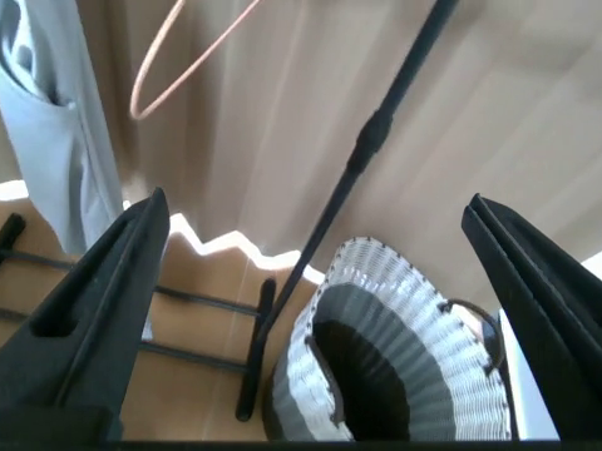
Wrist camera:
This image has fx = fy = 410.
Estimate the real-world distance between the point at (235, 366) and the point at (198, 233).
40.3 cm

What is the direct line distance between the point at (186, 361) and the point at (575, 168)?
96.6 cm

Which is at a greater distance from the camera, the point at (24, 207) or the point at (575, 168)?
The point at (24, 207)

